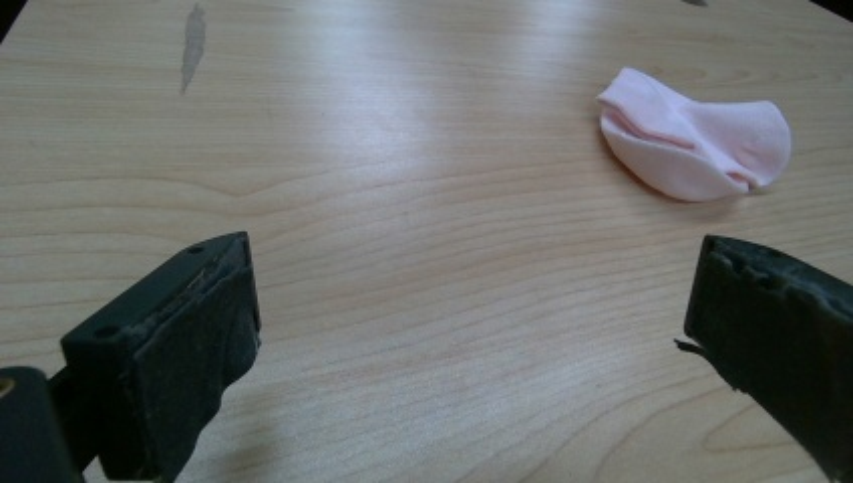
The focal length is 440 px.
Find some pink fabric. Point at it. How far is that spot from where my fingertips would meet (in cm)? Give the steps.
Where the fingertips would meet: at (465, 249), depth ≈ 11.2 cm
Pink fabric: at (707, 149), depth ≈ 21.5 cm
Forward = object depth − fingertip depth = 21.5 − 11.2 = 10.3 cm
Right of the fingertips ≈ 12.9 cm
Down from the fingertips ≈ -4.7 cm
Total distance = √(forward² + right² + down²) = √(10.3² + 12.9² + (-4.7)²) = 17.2 cm
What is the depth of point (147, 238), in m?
0.135
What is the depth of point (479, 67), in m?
0.257
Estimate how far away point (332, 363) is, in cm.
12.0
